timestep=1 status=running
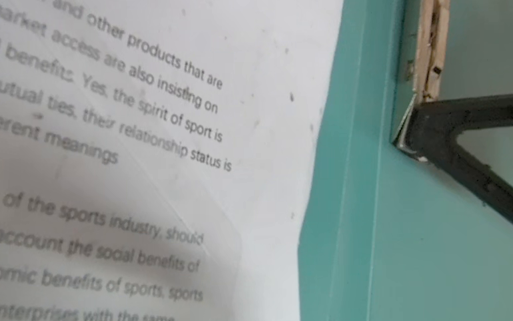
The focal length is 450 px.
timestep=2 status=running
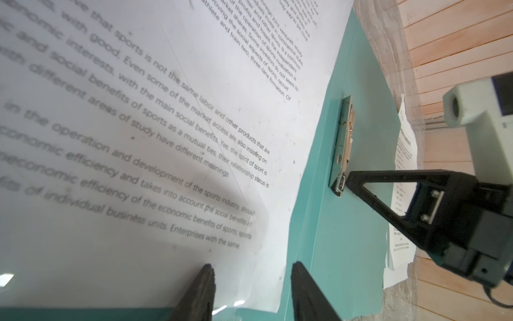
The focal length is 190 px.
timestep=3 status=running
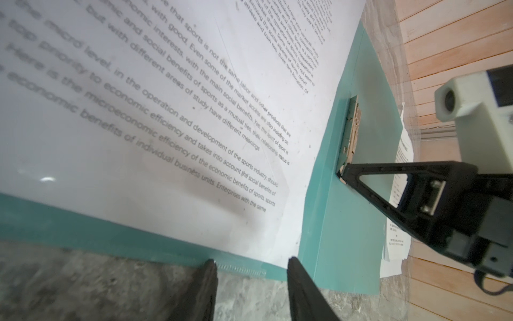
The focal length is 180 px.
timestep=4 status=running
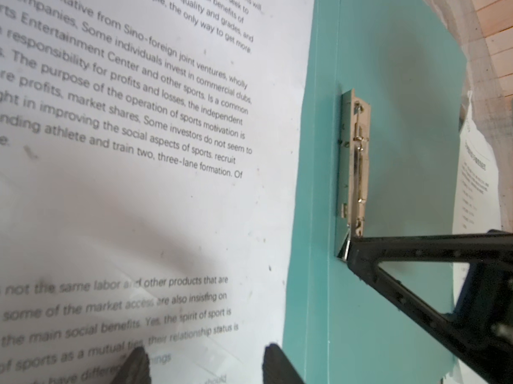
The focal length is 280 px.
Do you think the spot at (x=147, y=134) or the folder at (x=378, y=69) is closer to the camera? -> The spot at (x=147, y=134).
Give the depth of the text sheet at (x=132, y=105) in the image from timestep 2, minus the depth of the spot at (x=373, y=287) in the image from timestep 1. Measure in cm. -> -8.8 centimetres.
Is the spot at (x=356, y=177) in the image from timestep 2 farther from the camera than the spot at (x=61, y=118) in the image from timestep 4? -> Yep.
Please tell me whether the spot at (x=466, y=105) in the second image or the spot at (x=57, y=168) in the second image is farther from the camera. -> The spot at (x=466, y=105) in the second image.
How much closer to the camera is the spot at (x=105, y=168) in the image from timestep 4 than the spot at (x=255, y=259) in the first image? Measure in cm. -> 3.8 centimetres.
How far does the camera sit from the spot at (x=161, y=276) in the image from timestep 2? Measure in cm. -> ~8.0 centimetres.
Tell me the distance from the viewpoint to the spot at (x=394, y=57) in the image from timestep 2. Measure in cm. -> ~39.5 centimetres.
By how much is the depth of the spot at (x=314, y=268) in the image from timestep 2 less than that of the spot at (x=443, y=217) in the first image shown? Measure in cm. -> 3.9 centimetres.
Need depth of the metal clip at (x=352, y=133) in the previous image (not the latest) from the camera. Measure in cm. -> ~20.1 centimetres.
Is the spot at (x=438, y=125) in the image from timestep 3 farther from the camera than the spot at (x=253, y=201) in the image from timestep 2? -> Yep.
